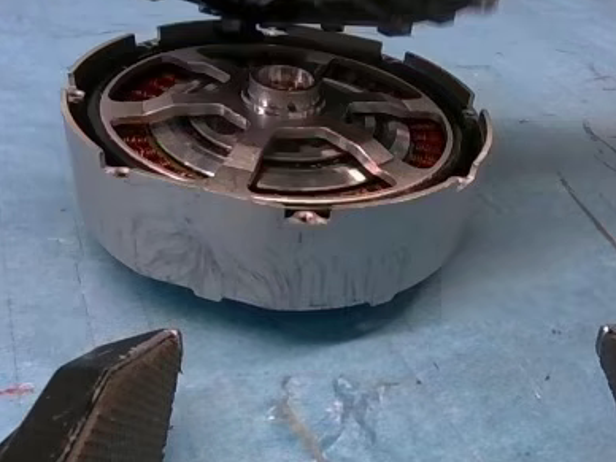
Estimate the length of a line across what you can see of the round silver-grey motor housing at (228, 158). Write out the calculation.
Physical size: about 8.3 cm
Edges: (67, 133), (471, 197)
Size in the image = sqrt((471 - 67)^2 + (197 - 133)^2) = 409 px
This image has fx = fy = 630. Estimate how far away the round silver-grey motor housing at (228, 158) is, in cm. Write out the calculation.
Depth = focal length * physical size / size in the image = 630 * 8.3 / 409 = 12.8 cm
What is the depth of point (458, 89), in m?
0.155
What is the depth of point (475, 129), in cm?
14.9
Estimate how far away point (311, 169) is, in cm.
13.0
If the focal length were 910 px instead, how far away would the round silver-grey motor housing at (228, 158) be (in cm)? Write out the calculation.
Depth = focal length * physical size / size in the image = 910 * 8.3 / 409 = 18.5 cm
